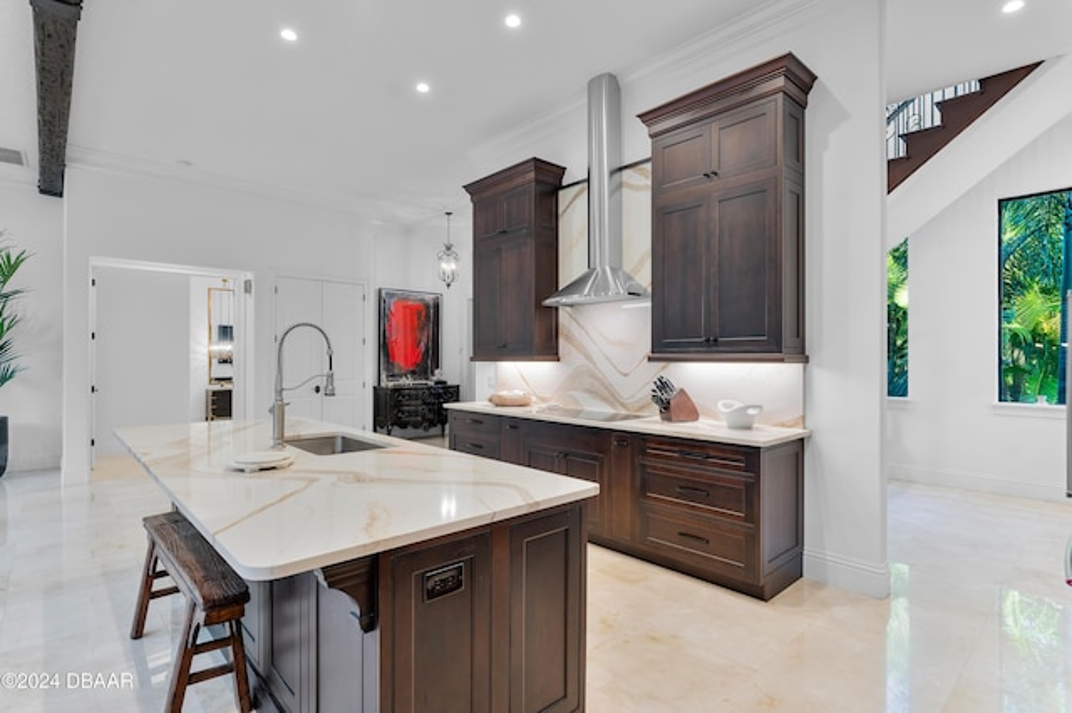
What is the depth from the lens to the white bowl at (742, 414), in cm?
326.0
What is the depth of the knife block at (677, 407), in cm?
361.3
